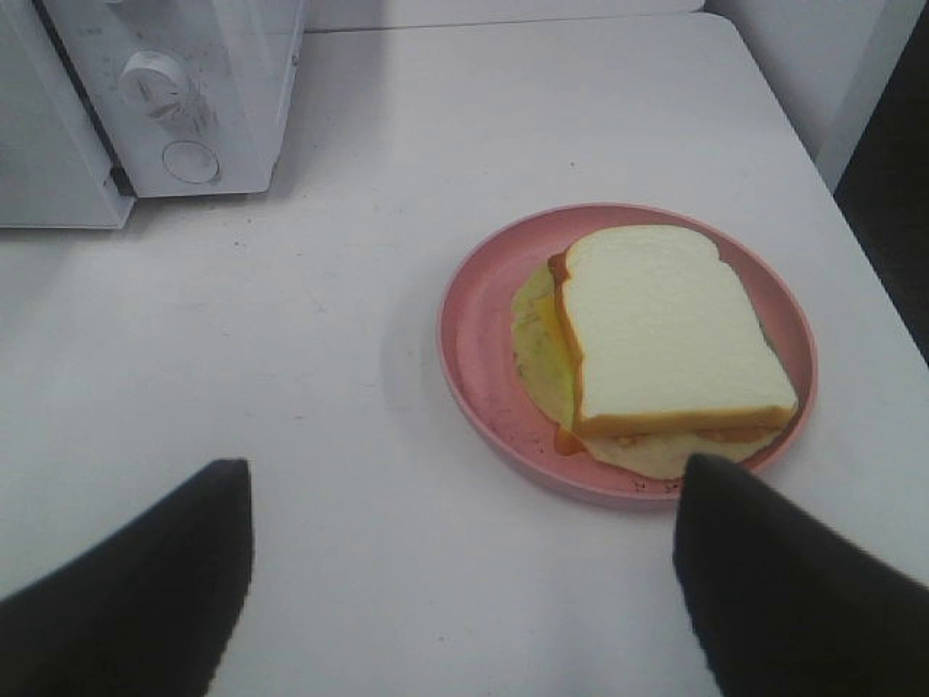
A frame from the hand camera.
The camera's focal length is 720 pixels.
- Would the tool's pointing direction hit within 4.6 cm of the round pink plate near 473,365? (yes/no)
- No.
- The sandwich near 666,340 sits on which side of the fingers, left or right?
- Right!
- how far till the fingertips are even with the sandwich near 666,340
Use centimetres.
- 24.2 cm in the pointing direction.
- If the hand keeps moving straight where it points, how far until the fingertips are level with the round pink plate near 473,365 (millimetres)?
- About 287 mm along the axis.
